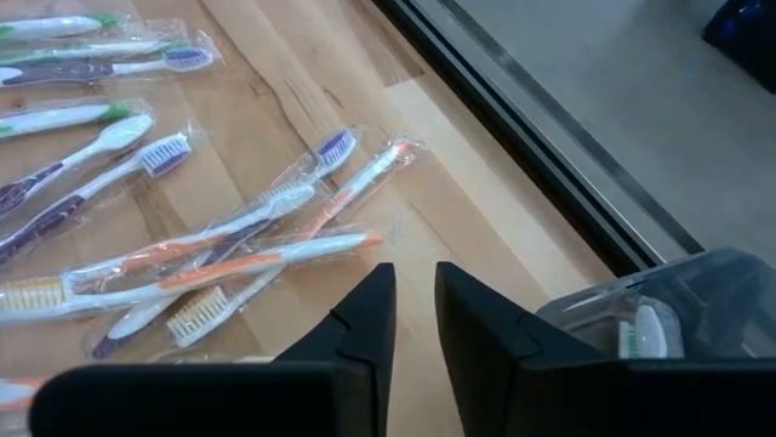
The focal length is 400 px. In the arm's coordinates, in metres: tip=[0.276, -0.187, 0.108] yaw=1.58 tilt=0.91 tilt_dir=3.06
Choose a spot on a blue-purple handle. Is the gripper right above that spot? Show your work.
Blue-purple handle: pixel (52, 217)
Going straight down, the gripper lands at: (378, 365)
Error right in the picture ≈ -0.180 m
Error up in the picture ≈ 0.068 m
Picture right, in the arm's axes = (cos(yaw), sin(yaw)) = (cos(1.58), sin(1.58)) = (-0.009, 1.000)
Picture up, in the arm's axes = (-sin(yaw), cos(yaw)) = (-1.000, -0.009)
Move = error right · picture right + error up · picture up = -0.180 · (-0.009, 1.000) + 0.068 · (-1.000, -0.009) = (-0.066, -0.181) m
Target = tip + move = (0.276, -0.187) + (-0.066, -0.181) = (0.210, -0.368) m
Length of the move = √((-0.066)² + (-0.181)²) = 0.193 m
Lined up (within 0.02 m)? 0.193 ≥ 0.02, so no
